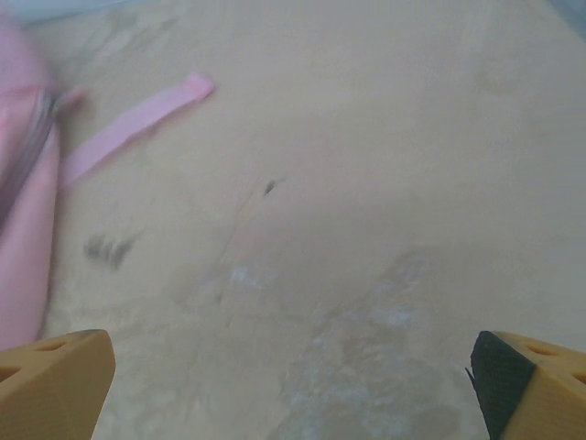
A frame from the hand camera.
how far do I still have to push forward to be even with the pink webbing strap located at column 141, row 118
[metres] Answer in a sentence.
Moving straight along its axis, the tool tip reaches the level of the pink webbing strap located at column 141, row 118 after 0.191 metres.
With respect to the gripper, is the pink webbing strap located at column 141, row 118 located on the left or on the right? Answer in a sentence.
Relative to the gripper, the pink webbing strap located at column 141, row 118 is on the left.
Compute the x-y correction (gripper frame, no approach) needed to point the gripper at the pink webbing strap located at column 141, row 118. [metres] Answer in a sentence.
The alignment correction needed for the pink webbing strap located at column 141, row 118 in the gripper frame is 0.110 metres left and 0.020 metres up.
